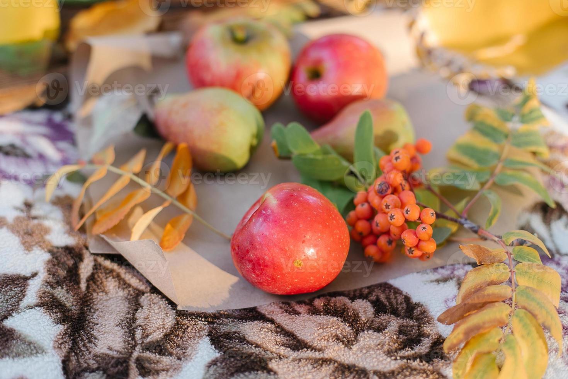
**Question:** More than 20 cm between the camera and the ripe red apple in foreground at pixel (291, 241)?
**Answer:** yep

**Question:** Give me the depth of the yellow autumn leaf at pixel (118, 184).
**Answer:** 45 cm

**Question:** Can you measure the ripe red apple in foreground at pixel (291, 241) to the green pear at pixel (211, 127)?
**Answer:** 13 cm

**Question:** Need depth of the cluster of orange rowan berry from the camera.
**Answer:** 40 cm

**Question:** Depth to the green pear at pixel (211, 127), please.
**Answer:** 48 cm

